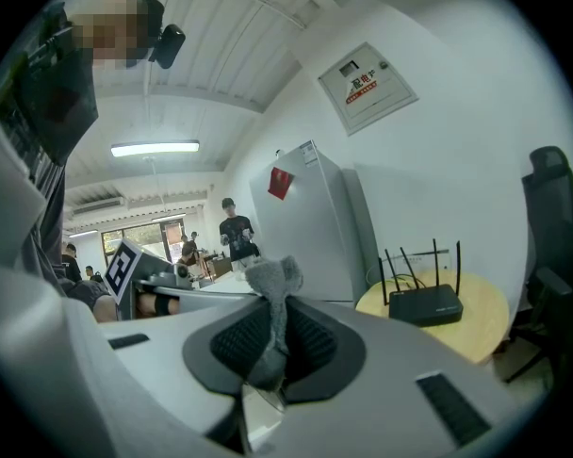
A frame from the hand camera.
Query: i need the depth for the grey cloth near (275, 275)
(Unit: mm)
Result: 103 millimetres
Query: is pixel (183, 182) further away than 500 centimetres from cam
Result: No
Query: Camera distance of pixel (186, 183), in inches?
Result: 129.5 inches
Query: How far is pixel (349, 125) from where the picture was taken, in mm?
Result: 755 millimetres
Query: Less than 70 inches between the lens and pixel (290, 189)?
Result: Yes
